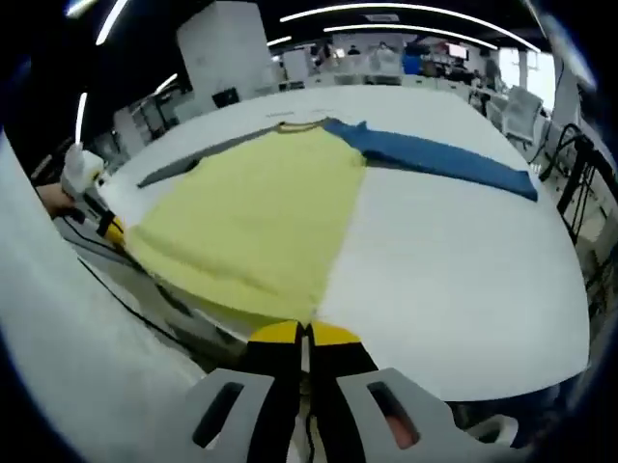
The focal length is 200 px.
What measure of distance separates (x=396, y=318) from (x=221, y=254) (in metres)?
0.17

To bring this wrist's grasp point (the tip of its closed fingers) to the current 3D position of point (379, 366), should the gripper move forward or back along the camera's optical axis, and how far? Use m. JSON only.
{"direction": "back", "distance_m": 0.028}

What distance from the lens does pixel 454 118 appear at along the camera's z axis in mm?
375

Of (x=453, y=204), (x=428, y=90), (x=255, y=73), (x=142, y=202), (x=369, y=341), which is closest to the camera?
(x=369, y=341)

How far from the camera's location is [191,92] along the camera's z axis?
257.8 cm

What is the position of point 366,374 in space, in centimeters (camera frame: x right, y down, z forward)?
(2.3, 5.3, 6.1)

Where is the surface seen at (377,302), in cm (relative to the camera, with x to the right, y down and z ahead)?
(5.0, 4.9, 13.1)

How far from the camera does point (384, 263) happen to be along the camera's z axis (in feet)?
0.50

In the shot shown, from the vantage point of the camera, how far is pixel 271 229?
0.20 meters

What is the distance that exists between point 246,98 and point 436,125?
3064 mm

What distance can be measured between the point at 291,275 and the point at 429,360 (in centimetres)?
12.1

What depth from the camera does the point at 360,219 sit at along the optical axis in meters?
0.19

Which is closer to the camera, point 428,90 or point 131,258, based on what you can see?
point 131,258

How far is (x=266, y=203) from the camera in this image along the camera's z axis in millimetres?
239

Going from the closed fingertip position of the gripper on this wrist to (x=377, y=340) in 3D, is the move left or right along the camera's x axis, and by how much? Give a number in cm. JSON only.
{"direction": "right", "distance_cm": 3.4}

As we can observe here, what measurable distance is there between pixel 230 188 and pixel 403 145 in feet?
0.91

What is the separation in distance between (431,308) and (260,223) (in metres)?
0.18

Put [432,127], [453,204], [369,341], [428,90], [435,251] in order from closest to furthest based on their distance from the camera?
[369,341] → [435,251] → [453,204] → [432,127] → [428,90]

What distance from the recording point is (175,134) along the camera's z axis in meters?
1.08

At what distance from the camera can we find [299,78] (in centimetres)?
205.5

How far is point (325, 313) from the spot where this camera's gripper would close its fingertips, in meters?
0.007

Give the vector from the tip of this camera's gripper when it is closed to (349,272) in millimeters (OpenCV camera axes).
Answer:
(22, -24, 26)

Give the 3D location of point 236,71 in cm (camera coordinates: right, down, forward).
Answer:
(-103.7, -239.2, 222.3)

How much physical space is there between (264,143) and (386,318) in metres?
0.39

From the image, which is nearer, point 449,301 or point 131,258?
point 449,301

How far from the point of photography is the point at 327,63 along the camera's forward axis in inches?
134.71
